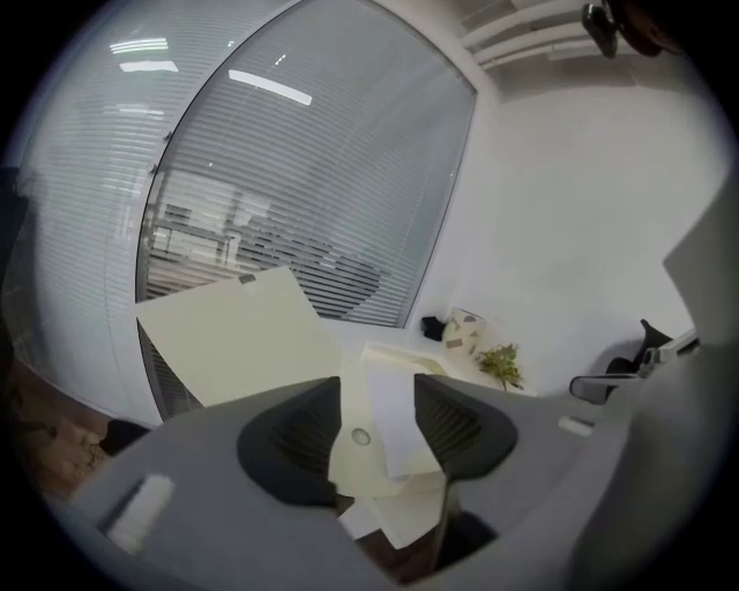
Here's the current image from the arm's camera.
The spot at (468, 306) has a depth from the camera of 0.852m.
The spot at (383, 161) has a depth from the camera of 0.565m.
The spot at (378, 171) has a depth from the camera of 0.569m.
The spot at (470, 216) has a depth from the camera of 0.837m.
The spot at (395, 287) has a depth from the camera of 0.760m.
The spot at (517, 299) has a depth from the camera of 0.656m.
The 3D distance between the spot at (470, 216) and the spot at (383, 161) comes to 0.572m.
